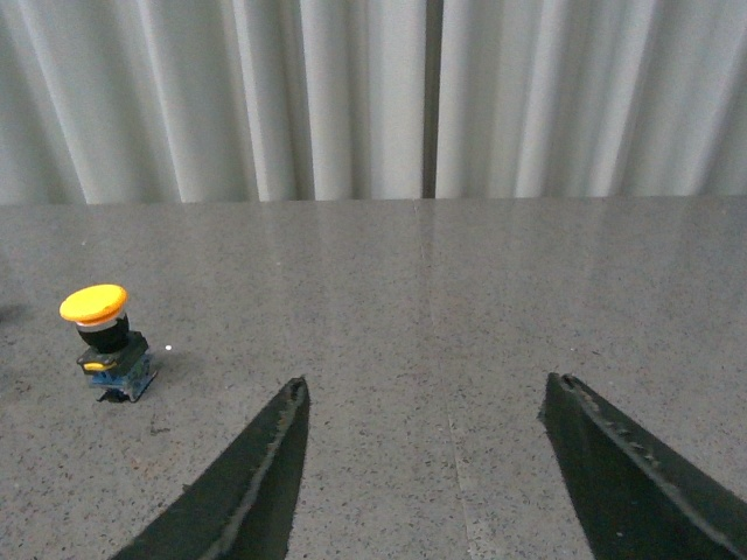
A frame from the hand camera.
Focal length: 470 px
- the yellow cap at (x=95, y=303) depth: 29 centimeters
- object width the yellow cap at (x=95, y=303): 4 centimeters
